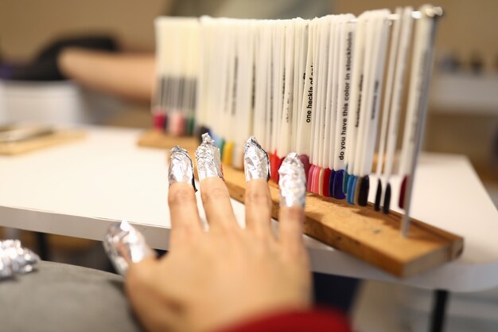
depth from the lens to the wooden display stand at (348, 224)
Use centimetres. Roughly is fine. 66cm
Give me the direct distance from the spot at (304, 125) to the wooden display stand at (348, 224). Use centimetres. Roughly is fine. 13cm
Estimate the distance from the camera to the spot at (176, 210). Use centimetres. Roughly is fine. 65cm
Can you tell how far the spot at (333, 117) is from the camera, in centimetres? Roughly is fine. 71cm
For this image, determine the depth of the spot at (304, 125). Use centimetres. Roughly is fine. 74cm
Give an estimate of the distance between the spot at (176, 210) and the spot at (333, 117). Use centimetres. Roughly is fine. 18cm
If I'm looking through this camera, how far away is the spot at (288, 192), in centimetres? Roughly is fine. 66cm
